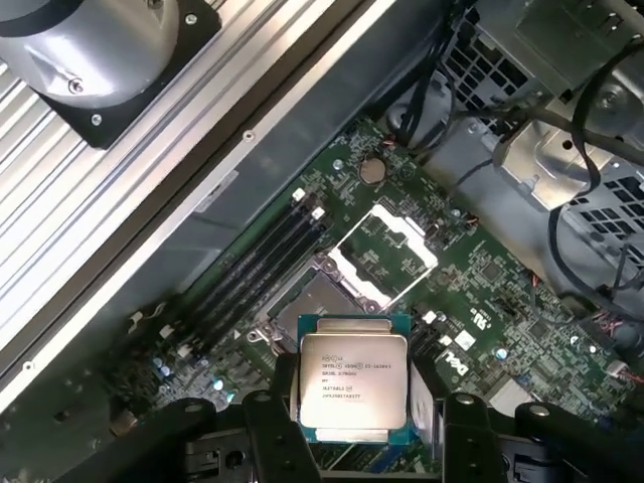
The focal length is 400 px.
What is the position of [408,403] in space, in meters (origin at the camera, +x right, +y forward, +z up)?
(0.033, 0.153, -0.060)

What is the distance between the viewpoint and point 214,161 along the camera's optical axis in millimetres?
167

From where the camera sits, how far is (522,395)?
301mm

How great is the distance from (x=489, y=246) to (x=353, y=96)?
0.155 meters

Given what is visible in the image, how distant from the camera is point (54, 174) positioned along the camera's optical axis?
0.348 meters

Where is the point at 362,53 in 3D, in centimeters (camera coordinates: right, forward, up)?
(2.0, 20.2, 9.8)

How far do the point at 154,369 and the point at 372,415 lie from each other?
0.747 ft

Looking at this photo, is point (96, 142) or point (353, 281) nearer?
point (353, 281)

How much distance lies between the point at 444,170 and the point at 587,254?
0.135 metres

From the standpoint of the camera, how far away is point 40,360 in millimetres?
171

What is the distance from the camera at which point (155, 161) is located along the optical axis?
34.5cm

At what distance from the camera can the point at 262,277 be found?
0.312 m

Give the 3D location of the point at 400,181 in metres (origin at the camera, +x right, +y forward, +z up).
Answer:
(0.062, 0.314, 0.051)

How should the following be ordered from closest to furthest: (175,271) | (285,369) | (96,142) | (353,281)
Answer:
(285,369) < (175,271) < (353,281) < (96,142)

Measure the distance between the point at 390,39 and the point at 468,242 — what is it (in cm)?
16.0

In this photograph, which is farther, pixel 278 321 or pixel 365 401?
pixel 278 321

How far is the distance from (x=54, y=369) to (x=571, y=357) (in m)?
0.355

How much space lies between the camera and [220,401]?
316 millimetres

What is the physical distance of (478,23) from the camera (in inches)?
9.22

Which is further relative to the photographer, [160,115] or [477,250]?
[160,115]

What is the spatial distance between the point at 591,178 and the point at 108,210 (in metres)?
0.363

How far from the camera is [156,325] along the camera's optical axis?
1.040ft

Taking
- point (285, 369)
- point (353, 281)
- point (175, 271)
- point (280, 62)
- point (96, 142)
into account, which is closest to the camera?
point (285, 369)
